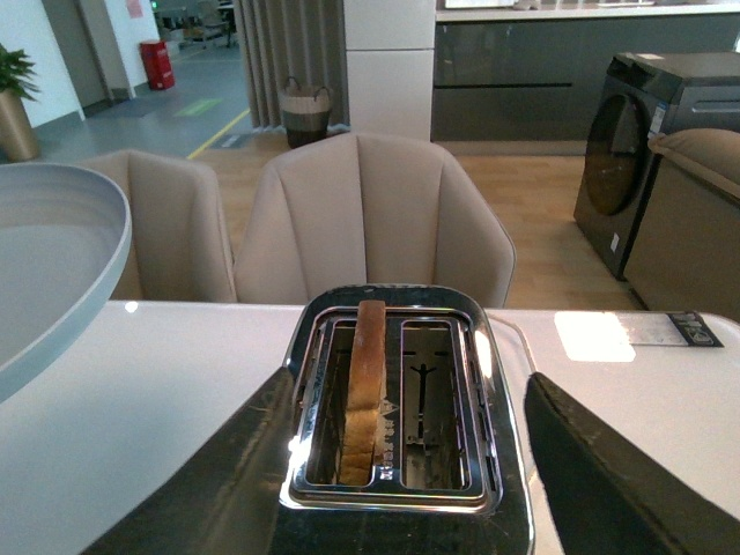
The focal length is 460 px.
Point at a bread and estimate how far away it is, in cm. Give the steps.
Location: (365, 387)
Opposite edges: (348, 391), (380, 394)
Apparent span = sqrt((380 - 348)^2 + (394 - 391)^2) = 32 px
Real span ≈ 1.9 cm
Depth = focal length * real span / apparent span = 460 * 1.9 / 32 = 27.3 cm
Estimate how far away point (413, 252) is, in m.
0.896
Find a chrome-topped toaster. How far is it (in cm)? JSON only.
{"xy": [399, 491], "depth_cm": 24.1}
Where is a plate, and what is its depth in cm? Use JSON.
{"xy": [47, 265], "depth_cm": 25.1}
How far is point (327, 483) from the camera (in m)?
0.264
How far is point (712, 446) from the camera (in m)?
0.488
